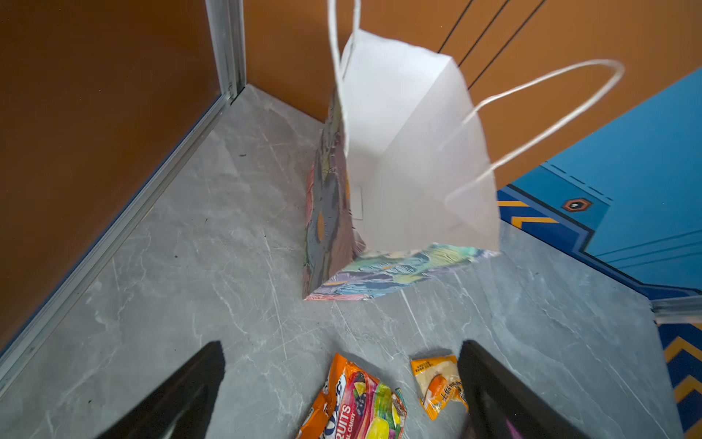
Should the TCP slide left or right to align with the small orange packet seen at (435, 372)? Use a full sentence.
Relative to the gripper, the small orange packet seen at (435, 372) is on the right.

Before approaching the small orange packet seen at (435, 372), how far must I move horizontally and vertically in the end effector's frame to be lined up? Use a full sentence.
Aligning the claw with the small orange packet seen at (435, 372) in the end effector's frame takes 14.4 cm right and 29.3 cm down.

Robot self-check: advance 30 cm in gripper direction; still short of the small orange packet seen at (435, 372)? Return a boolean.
False

